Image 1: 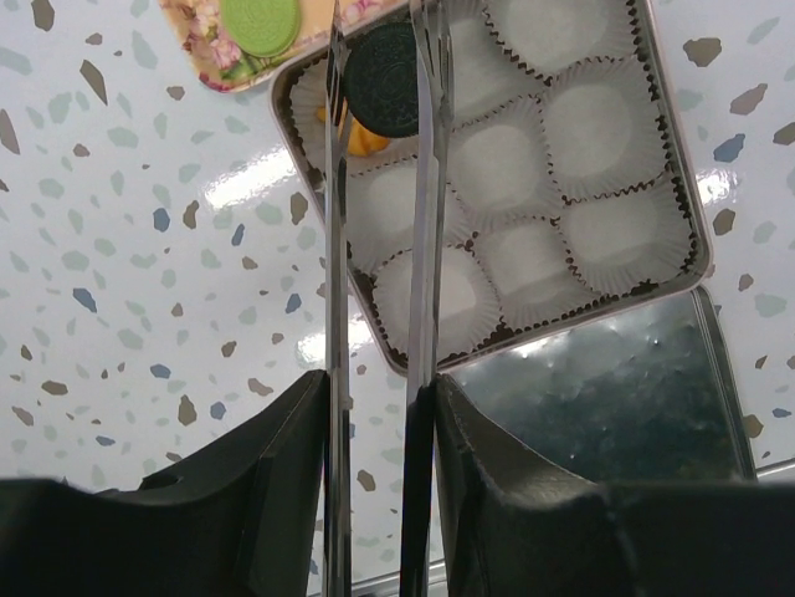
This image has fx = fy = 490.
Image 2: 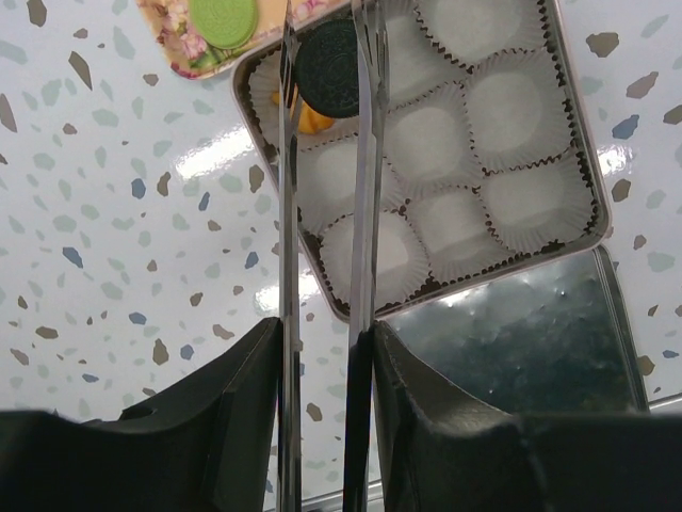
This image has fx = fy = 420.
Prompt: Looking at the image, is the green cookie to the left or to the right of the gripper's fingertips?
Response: left

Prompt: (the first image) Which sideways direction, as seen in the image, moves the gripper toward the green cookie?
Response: left

